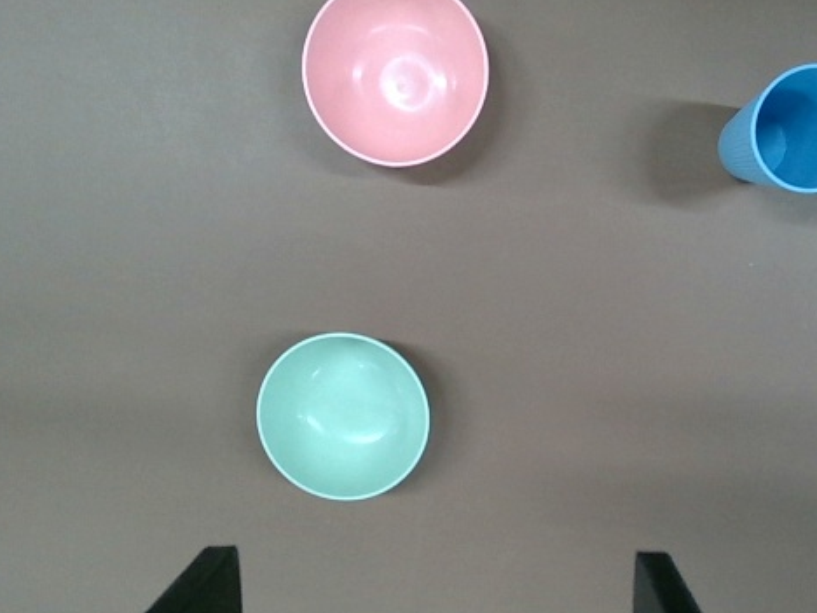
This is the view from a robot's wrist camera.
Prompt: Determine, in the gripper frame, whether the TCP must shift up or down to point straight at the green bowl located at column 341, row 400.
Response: Down.

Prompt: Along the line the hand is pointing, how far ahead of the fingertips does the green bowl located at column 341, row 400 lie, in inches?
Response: About 16.0 in.

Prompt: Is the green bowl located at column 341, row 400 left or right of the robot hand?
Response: Left.

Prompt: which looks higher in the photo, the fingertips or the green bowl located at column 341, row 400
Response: The green bowl located at column 341, row 400.

